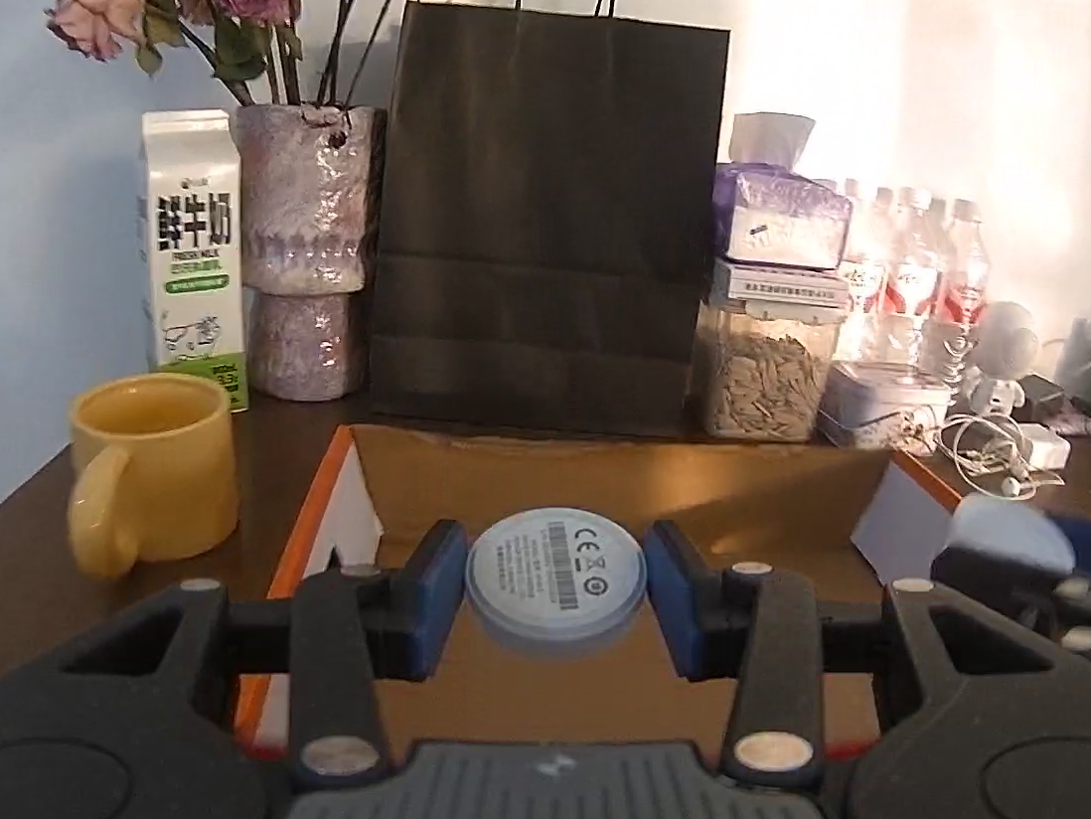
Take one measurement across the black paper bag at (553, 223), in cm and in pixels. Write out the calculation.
True size ≈ 25.6 cm
Edge pixels: (381, 203), (712, 242)
Size in the image = √((712 - 381)² + (242 - 203)²) = 333 px
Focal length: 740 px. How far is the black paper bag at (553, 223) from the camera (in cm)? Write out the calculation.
Depth = focal length × true size / size in the image = 740 × 25.6 / 333 = 56.9 cm
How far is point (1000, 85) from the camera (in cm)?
63.9
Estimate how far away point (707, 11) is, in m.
0.615
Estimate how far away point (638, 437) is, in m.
0.602
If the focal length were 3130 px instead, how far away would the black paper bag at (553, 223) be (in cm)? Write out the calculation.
Depth = focal length × true size / size in the image = 3130 × 25.6 / 333 = 240.6 cm
